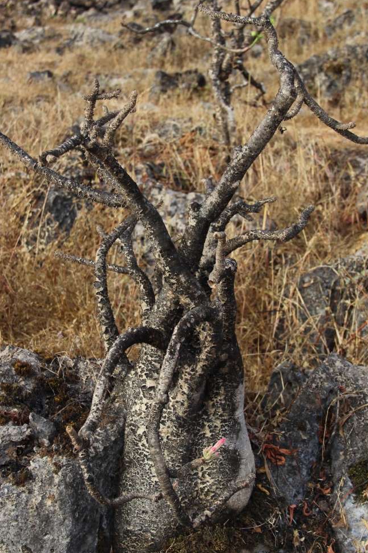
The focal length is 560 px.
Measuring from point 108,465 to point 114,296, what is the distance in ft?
4.79

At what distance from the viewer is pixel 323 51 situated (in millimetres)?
8173

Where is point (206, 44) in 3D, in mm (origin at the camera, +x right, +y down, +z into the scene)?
(401, -4074, 9610)

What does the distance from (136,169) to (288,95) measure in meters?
3.21

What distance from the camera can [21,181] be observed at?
4.19m

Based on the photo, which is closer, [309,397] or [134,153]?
[309,397]

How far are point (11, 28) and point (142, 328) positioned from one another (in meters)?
14.3

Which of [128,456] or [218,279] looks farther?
[128,456]

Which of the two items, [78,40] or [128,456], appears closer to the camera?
[128,456]

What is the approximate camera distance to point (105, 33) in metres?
11.2

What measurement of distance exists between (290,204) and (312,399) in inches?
87.4

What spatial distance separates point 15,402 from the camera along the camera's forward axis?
199cm

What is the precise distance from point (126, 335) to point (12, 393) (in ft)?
2.13

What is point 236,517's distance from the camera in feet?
6.28

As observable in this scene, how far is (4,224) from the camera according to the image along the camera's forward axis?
137 inches

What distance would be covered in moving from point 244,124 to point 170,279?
3.68 meters

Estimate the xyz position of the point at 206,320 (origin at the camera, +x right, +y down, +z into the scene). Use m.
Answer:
(0.07, 0.13, 1.67)

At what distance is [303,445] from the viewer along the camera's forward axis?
7.10ft

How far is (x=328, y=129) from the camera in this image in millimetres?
5699

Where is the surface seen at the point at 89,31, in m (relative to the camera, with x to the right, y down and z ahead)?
(-1.97, -5.09, 11.42)

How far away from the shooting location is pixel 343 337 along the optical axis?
3.21m

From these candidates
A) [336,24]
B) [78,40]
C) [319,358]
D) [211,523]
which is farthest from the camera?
[78,40]

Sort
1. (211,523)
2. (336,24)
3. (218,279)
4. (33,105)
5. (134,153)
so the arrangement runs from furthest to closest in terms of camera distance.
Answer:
(336,24) > (33,105) > (134,153) > (211,523) > (218,279)
